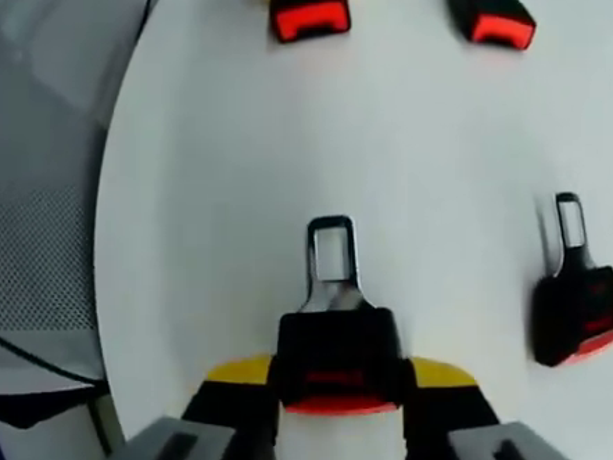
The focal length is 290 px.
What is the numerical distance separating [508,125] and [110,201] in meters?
0.257

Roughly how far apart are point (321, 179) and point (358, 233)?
0.107 feet

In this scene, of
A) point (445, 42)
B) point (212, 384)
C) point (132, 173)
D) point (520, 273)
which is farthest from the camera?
point (132, 173)

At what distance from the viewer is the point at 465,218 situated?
125 mm

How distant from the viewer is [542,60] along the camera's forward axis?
129 millimetres

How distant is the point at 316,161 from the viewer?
145 millimetres

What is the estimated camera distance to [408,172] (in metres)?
0.135

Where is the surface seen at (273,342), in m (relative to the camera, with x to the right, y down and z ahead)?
(-0.016, 0.054, 0.132)

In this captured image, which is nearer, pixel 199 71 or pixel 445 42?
pixel 445 42

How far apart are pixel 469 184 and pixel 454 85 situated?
0.063 metres

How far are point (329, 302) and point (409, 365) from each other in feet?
0.149

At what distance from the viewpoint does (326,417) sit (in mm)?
120

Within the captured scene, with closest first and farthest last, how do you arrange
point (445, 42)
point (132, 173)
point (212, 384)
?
point (212, 384) → point (445, 42) → point (132, 173)

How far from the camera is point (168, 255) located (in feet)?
0.500

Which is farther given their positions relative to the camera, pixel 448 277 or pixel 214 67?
pixel 214 67

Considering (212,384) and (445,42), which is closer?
(212,384)

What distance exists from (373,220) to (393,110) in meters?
0.062

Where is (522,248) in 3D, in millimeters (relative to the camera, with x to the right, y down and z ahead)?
(106, 9, 116)

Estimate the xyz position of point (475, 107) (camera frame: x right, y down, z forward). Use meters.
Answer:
(0.093, -0.069, 0.134)

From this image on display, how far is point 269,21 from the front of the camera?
174 millimetres

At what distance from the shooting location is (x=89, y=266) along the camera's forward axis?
17.4cm

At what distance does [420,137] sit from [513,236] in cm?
6.9

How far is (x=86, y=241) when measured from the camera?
0.175m
